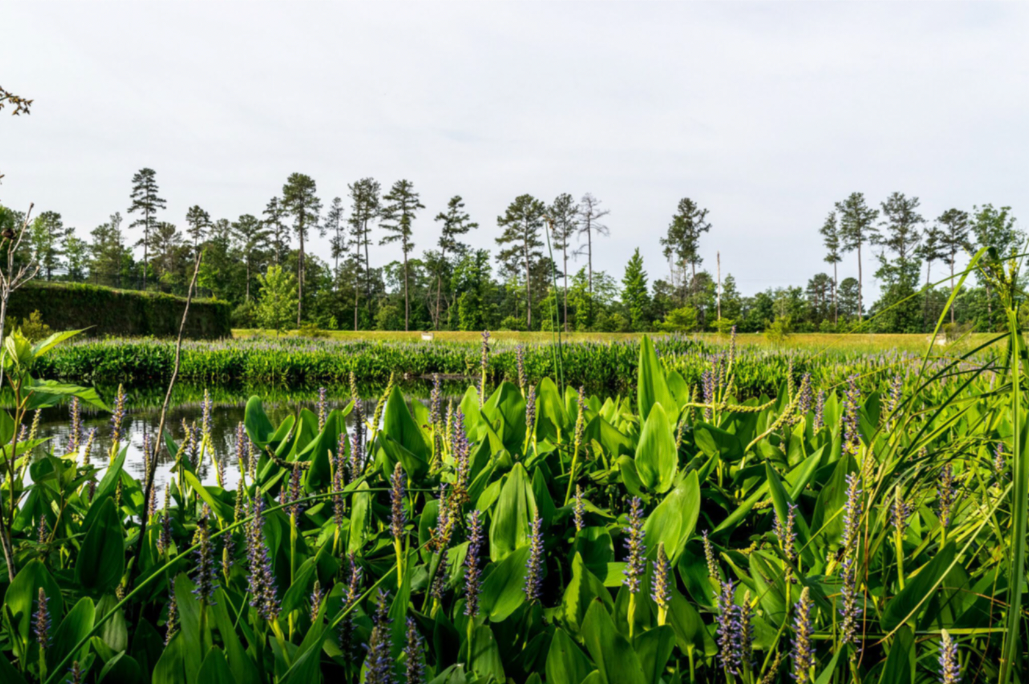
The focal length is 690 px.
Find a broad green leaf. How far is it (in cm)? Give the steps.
Pixel: (512, 514)
Edge pixels: (499, 559), (523, 467)
Span in pixels = sqrt((523 - 499)**2 + (559 - 467)**2) = 95 px
Real span ~ 16.0 cm
Depth = focal length * real span / span in pixels = 690 * 16.0 / 95 = 116.2 cm
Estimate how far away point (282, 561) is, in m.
1.160
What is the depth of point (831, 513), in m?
1.175
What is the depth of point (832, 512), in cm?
117.5
